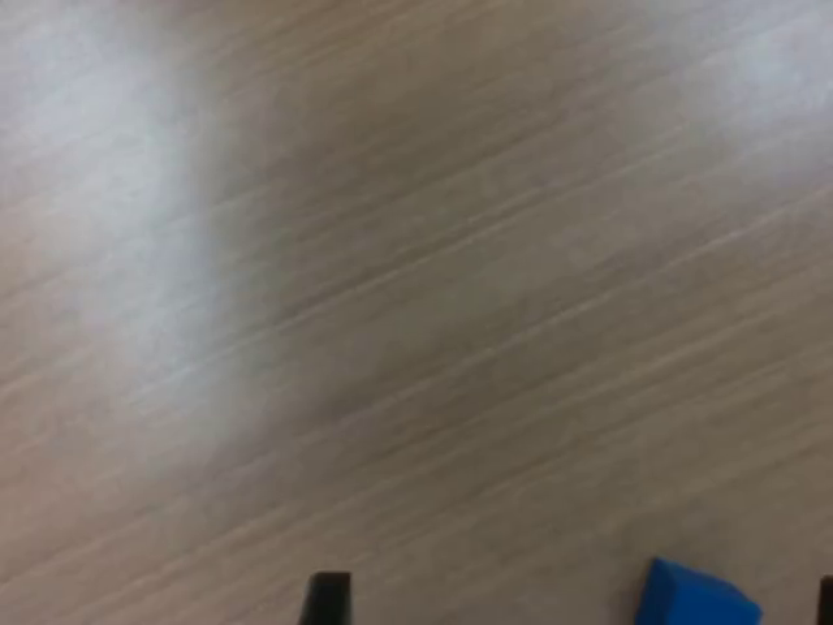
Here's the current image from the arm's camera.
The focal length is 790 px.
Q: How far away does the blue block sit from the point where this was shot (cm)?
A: 23.4
